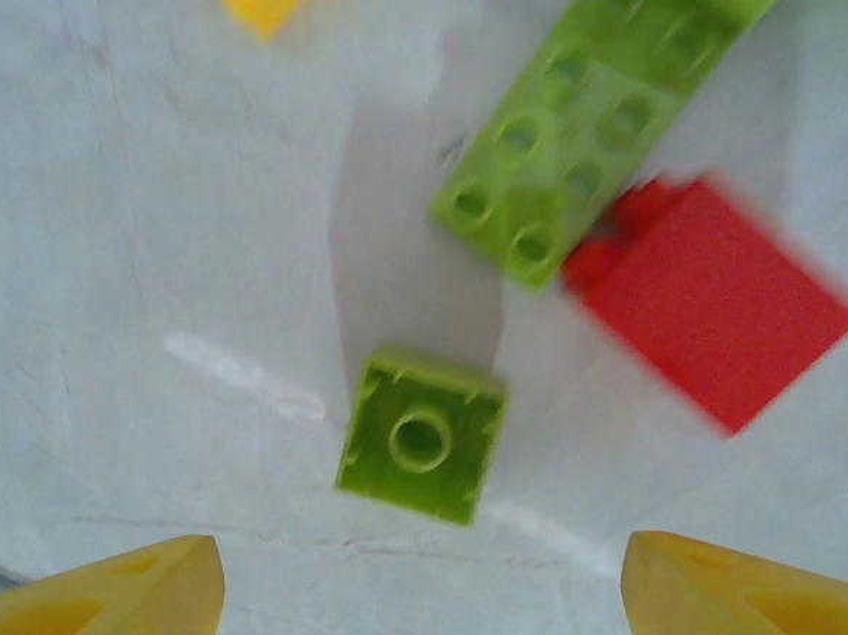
the green strip forward separation from the gripper tips along the gripper's axis (inches):
2.2
the lime square brick @ x=423, y=434 forward separation from the gripper tips along the gripper's axis (inches):
1.5
the blurred red brick @ x=706, y=303 forward separation from the gripper tips along the gripper's axis (inches):
1.0
the green strip left or right of hand:
right
gripper-frame in-plane gripper move to the blurred red brick @ x=706, y=303 (inches; positive means right and down):
+2.0, -1.4
